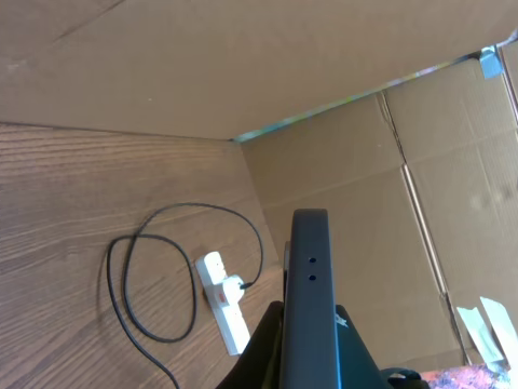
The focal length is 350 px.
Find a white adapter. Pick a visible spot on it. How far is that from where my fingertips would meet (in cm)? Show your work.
Where the fingertips would meet: at (309, 319), depth ≈ 9.5 cm
White adapter: at (221, 285), depth ≈ 67.0 cm
Forward = object depth - fingertip depth = 67.0 - 9.5 = 57.5 cm
Right of the fingertips ≈ -17.3 cm
Down from the fingertips ≈ 14.0 cm
Straight-line distance = √(forward² + right² + down²) = √(57.5² + (-17.3)² + 14.0²) = 61.7 cm
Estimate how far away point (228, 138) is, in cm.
97.4
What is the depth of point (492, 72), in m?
0.910
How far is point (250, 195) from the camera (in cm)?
102.8
